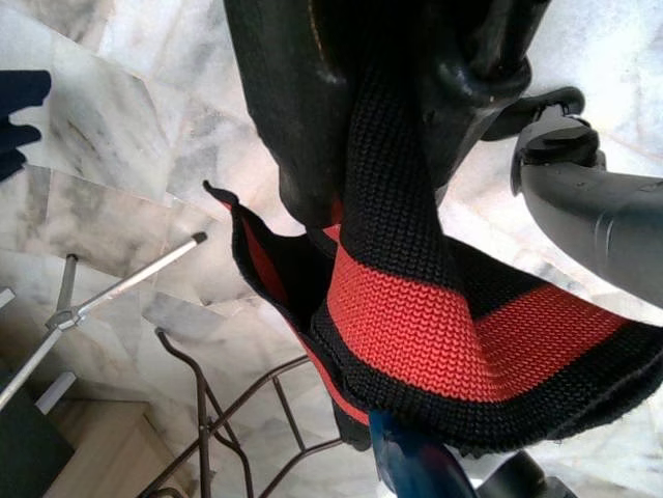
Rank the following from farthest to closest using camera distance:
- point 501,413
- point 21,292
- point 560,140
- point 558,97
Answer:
point 21,292
point 558,97
point 560,140
point 501,413

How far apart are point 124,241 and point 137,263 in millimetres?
71

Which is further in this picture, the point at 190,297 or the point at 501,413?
the point at 190,297

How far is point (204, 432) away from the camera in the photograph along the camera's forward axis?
0.963 metres

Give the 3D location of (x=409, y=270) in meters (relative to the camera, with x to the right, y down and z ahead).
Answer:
(0.011, 0.002, 0.060)

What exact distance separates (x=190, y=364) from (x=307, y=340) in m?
1.135

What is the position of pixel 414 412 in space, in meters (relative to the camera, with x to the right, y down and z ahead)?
(0.013, 0.023, 0.062)

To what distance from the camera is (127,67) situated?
2.769 feet

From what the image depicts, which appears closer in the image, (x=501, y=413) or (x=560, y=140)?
(x=501, y=413)

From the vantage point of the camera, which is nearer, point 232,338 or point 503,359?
point 503,359

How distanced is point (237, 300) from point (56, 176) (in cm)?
55.5

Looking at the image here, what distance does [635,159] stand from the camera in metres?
0.752

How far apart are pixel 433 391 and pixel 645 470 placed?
1.608m

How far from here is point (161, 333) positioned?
1.234 m

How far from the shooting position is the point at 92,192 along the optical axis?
1027 millimetres

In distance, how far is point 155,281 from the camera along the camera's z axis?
3.786 ft

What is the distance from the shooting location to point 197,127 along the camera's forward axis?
88.5cm

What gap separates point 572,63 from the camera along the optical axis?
2.246 ft

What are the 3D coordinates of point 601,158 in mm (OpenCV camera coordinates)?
(271, -100, 406)

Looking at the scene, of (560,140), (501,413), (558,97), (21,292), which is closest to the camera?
(501,413)

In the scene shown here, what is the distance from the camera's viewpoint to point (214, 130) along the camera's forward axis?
88.2 centimetres

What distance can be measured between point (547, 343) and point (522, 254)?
0.920m

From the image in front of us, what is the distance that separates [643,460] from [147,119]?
163.1cm
